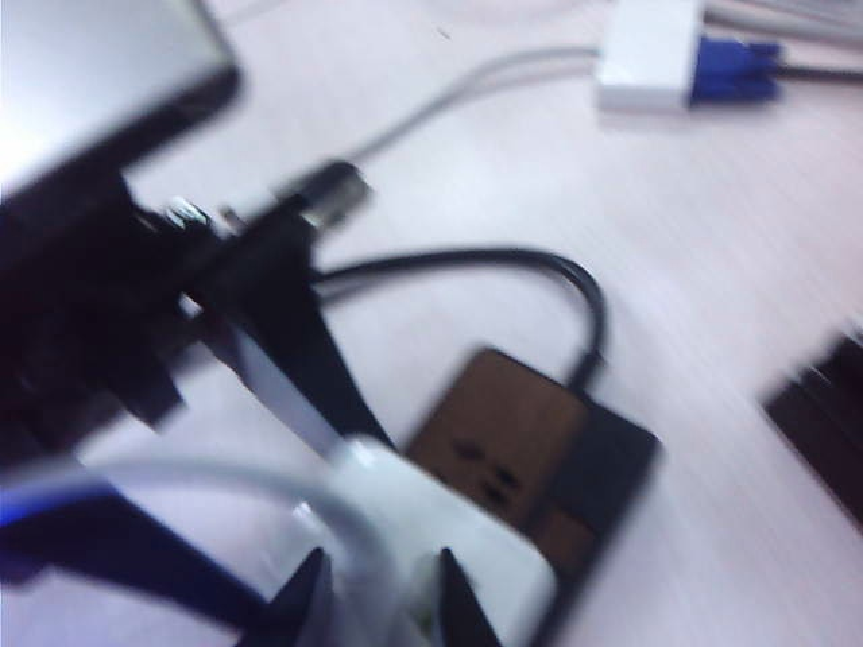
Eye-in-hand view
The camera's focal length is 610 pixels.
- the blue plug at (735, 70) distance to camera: 26.5 cm.
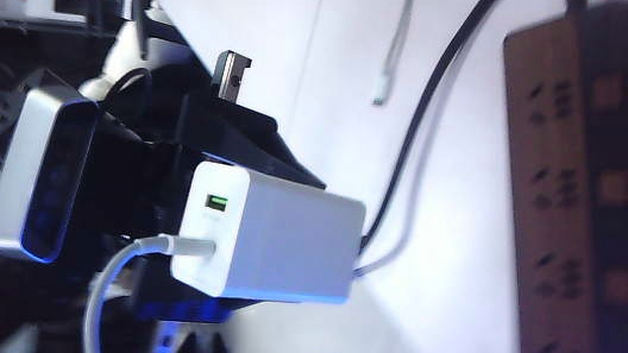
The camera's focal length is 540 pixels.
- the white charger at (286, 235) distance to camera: 20.3 cm.
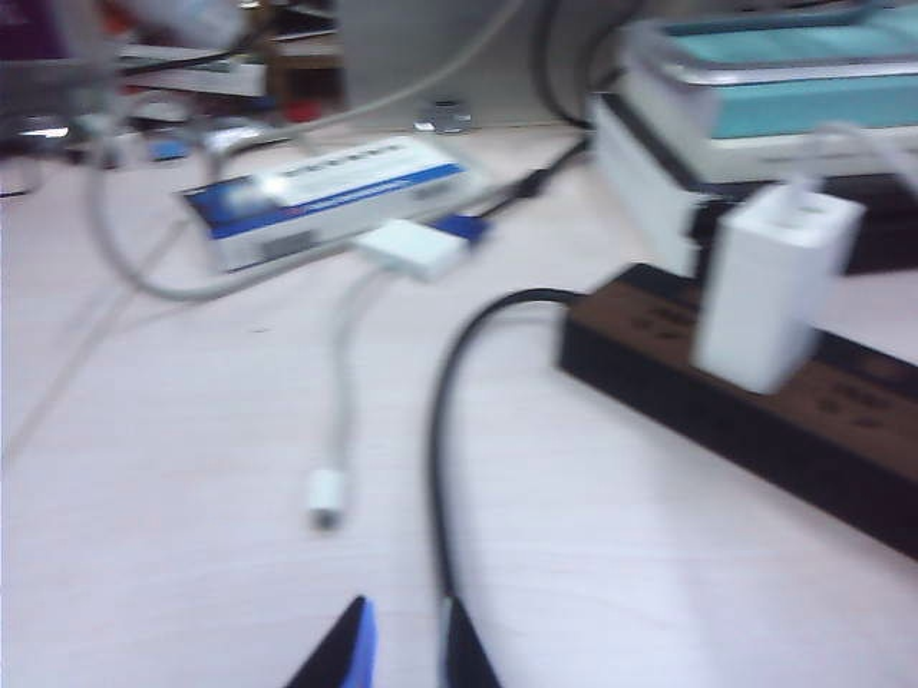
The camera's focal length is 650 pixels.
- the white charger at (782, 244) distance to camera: 22.9 cm.
